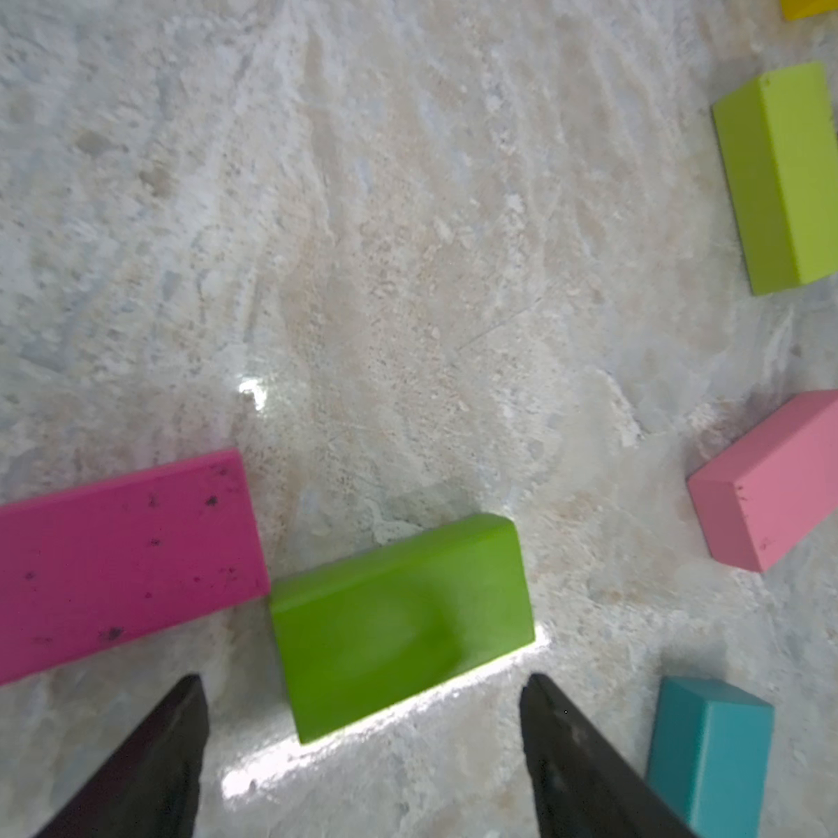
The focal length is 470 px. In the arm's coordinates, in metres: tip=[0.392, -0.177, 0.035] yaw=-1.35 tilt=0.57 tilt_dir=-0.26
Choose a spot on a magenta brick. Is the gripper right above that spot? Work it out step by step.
Magenta brick: at (68, 572)
Where the gripper would land: (360, 678)
Error right in the picture ≈ -0.055 m
Error up in the picture ≈ 0.026 m
Picture right, in the arm's axes = (cos(yaw), sin(yaw)) = (cos(-1.35), sin(-1.35)) = (0.219, -0.976)
Picture up, in the arm's axes = (-sin(yaw), cos(yaw)) = (0.976, 0.219)
Move = error right × picture right + error up × picture up = -0.055 × (0.219, -0.976) + 0.026 × (0.976, 0.219) = (0.013, 0.059) m
Goal = tip + move = (0.392, -0.177) + (0.013, 0.059) = (0.405, -0.118) m
Distance to move = √(0.013² + 0.059²) = 0.060 m
Lined up (within 0.02 m)? 0.060 ≥ 0.02, so no
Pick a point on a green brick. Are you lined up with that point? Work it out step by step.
Green brick: at (398, 625)
Where the gripper would land: (360, 678)
Error right in the picture ≈ 0.009 m
Error up in the picture ≈ 0.009 m
Picture right, in the arm's axes = (cos(yaw), sin(yaw)) = (cos(-1.35), sin(-1.35)) = (0.219, -0.976)
Picture up, in the arm's axes = (-sin(yaw), cos(yaw)) = (0.976, 0.219)
Move = error right × picture right + error up × picture up = 0.009 × (0.219, -0.976) + 0.009 × (0.976, 0.219) = (0.011, -0.007) m
Goal = tip + move = (0.392, -0.177) + (0.011, -0.007) = (0.403, -0.184) m
Distance to move = √(0.011² + (-0.007)²) = 0.013 m
Lined up (within 0.02 m)? 0.013 < 0.02, so yes
